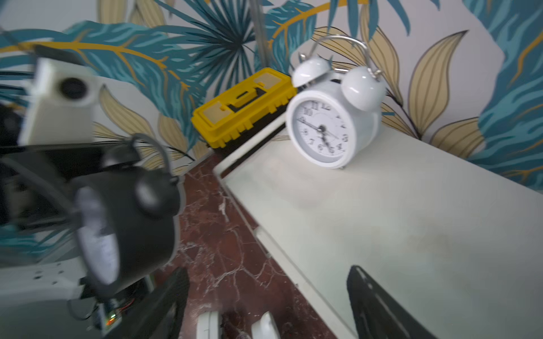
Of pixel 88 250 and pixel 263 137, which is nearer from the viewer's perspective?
pixel 88 250

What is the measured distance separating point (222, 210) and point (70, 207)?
0.48 meters

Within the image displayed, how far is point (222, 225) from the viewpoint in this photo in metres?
0.57

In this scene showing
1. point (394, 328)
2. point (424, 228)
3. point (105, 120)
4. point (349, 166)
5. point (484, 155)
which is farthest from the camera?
point (105, 120)

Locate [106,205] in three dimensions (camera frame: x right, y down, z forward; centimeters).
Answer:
(-10.4, 2.3, 12.3)

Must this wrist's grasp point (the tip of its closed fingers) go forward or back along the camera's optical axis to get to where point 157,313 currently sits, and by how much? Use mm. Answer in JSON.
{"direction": "back", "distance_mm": 25}

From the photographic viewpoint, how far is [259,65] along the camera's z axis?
2.621 feet

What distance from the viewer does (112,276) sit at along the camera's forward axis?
0.423 feet

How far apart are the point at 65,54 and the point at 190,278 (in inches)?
19.67

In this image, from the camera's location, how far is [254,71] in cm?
80.0

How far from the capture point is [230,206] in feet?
2.01

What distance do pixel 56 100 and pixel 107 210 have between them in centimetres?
11.5

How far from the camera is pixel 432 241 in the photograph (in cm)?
16.3

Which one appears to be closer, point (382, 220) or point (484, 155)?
point (382, 220)

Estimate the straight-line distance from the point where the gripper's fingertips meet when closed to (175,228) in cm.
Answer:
9.3

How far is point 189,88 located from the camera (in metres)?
0.66

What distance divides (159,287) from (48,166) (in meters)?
0.16

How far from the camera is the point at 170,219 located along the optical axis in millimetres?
146

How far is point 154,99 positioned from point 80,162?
49.2cm

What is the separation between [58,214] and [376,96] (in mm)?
262

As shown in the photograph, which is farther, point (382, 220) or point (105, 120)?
point (105, 120)

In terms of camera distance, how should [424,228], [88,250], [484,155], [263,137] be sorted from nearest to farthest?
[88,250] → [424,228] → [263,137] → [484,155]

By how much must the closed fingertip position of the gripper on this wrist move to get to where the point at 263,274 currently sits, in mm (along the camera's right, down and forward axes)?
(-8, 201, 383)

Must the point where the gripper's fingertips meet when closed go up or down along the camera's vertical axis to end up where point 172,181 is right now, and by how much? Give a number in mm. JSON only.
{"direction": "up", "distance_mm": 40}

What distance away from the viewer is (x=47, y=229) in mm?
147

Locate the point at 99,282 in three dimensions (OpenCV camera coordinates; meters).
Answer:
(-0.125, 0.081, 0.142)

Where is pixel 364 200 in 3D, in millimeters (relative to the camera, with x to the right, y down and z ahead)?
(100, 32, 194)
